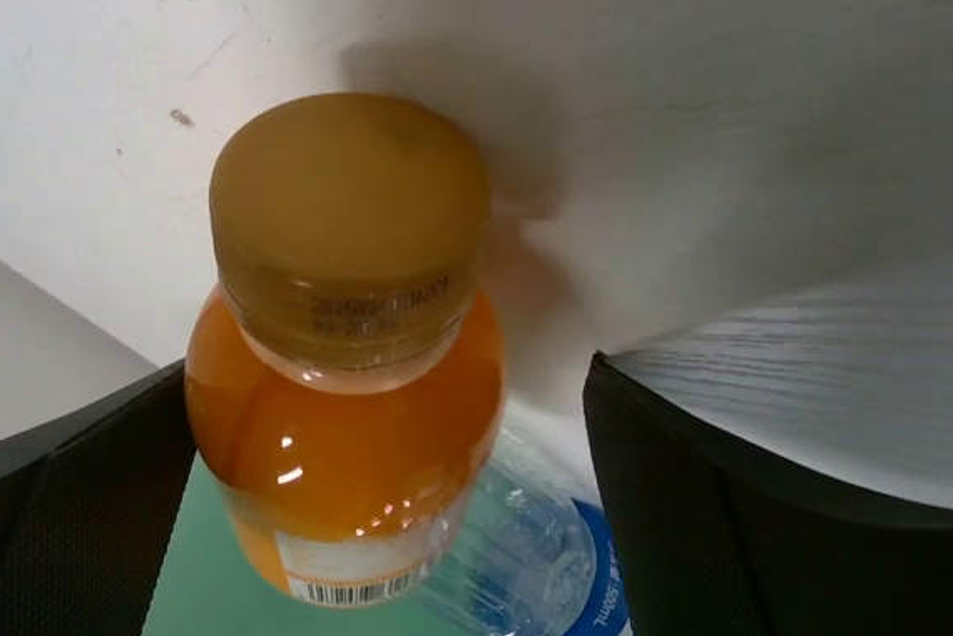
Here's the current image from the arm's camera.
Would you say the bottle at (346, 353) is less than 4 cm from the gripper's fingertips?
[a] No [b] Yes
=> a
